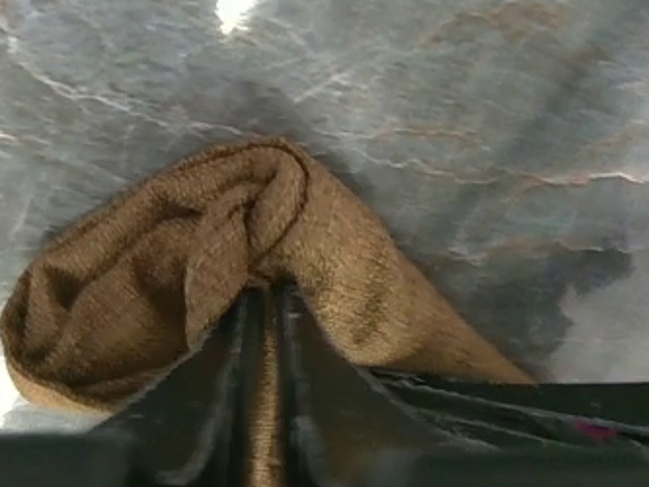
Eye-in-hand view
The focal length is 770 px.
Q1. Please identify which of pixel x=392, y=386 and pixel x=260, y=141 is nearest the camera.
a) pixel x=392, y=386
b) pixel x=260, y=141
A1. b

Q2. Estimate the distance from the camera to pixel x=597, y=180.
a) 17.2 cm
b) 32.4 cm
A2. a

Q3. What's the camera's distance to pixel x=451, y=273?
a) 11.8 cm
b) 26.9 cm
c) 17.8 cm
d) 7.8 cm
A3. c

Q4. Looking at this photo, what's the depth of pixel x=497, y=115?
a) 15.2 cm
b) 60.1 cm
c) 30.2 cm
d) 119.4 cm
A4. a

Q5. Is pixel x=536, y=230 farther from the camera than pixel x=429, y=145?
a) No
b) Yes
A5. b

